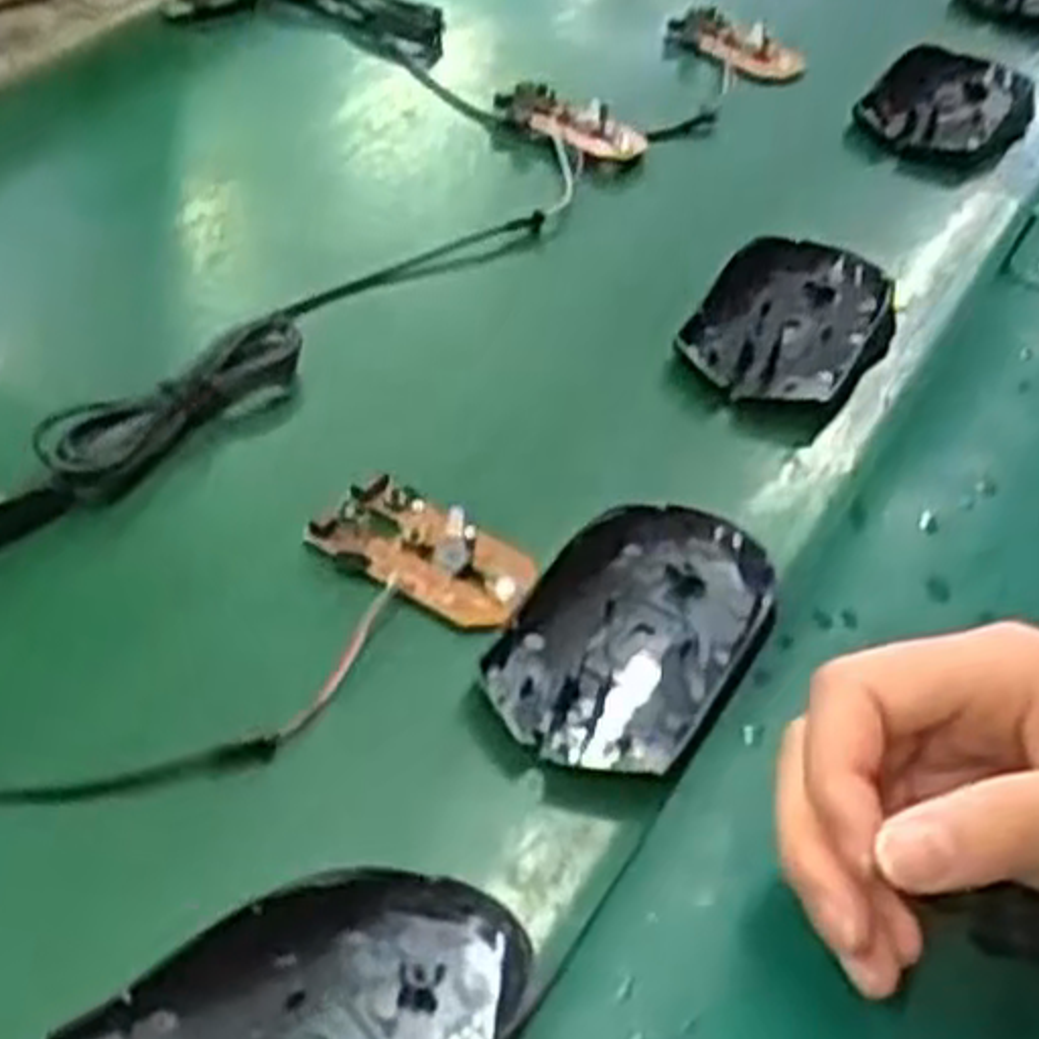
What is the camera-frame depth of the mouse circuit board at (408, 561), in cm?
45.8
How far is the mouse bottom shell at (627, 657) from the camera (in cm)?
43.7
